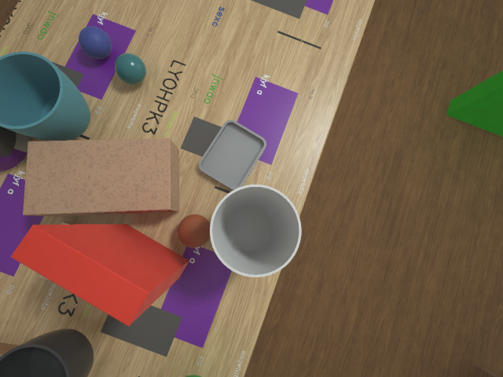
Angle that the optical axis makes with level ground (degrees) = 82 deg
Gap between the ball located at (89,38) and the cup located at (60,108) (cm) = 5 centimetres
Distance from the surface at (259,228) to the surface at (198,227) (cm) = 8 centimetres
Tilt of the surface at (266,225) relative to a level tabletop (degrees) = 0 deg
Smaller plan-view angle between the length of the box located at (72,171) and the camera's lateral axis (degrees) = 2 deg
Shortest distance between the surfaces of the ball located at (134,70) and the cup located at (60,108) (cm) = 5 centimetres
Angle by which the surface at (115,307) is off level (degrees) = 0 deg
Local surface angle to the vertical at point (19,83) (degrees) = 6 deg
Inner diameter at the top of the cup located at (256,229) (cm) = 8 centimetres
